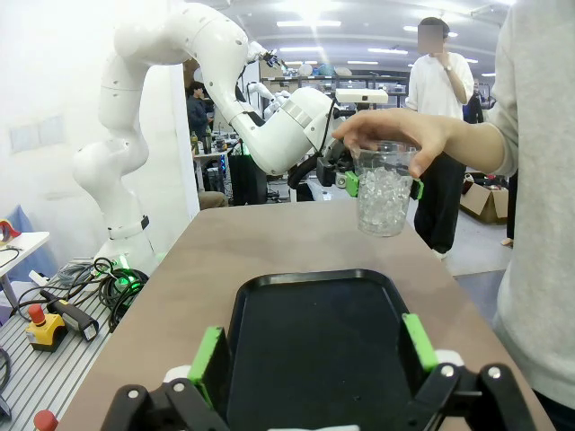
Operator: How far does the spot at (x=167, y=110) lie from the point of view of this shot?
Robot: About 172 cm.
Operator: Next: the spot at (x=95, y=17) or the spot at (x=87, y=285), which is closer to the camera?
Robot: The spot at (x=87, y=285).
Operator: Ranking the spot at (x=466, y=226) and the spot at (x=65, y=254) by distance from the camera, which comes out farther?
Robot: The spot at (x=466, y=226).
